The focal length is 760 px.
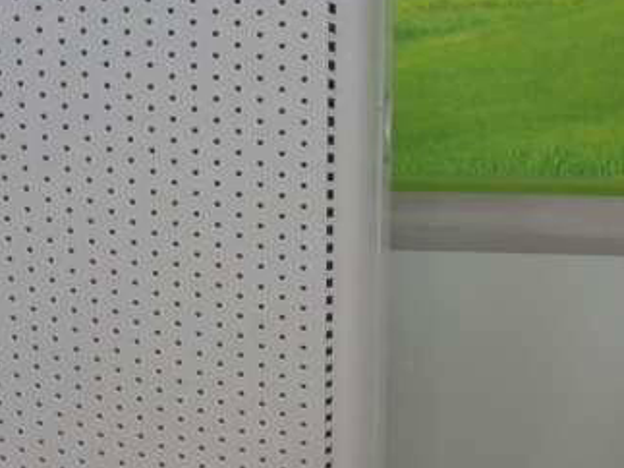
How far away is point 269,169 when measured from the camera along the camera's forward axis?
61.3 centimetres

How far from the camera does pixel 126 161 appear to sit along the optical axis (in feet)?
2.08

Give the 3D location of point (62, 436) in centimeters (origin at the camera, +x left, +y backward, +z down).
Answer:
(20.7, -66.0, 17.1)

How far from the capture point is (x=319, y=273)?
0.61 meters

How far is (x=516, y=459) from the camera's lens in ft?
3.63

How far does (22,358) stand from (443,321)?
62.7cm

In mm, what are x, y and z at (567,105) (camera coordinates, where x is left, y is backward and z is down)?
(-361, -1063, -183)

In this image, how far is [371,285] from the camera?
0.64m

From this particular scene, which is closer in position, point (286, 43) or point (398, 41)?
point (286, 43)

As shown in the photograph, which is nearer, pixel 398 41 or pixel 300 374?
pixel 300 374

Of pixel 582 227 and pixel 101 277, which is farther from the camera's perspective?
pixel 582 227

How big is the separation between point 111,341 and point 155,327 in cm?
3.9

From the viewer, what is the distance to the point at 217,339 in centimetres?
62.9

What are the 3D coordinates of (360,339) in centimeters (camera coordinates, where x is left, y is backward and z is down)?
(-4.1, -62.7, 8.7)

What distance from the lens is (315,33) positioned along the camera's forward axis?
0.60 m

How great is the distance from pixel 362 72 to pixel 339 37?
0.03 meters

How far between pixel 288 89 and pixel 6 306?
29.1cm

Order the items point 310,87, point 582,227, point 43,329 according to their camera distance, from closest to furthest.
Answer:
point 310,87, point 43,329, point 582,227

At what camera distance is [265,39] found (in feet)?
2.00

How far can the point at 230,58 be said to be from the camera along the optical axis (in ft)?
2.02

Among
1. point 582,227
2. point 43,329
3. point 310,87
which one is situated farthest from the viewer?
point 582,227

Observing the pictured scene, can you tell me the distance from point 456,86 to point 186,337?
62.6cm

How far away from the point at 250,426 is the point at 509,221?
1.958ft
